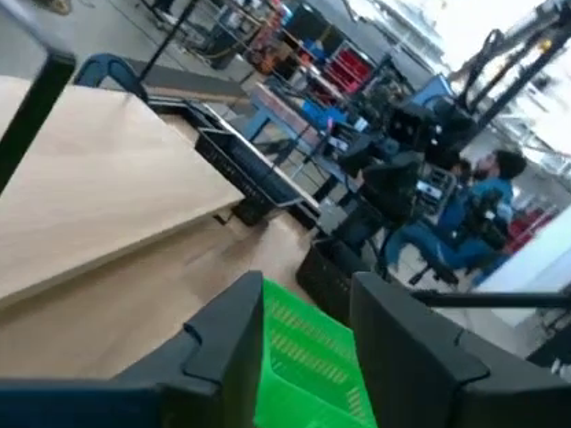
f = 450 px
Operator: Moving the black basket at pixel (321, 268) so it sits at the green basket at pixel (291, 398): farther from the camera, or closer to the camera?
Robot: Closer
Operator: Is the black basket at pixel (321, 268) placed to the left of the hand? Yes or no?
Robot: No
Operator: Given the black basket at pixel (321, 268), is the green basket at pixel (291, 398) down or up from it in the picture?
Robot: Down
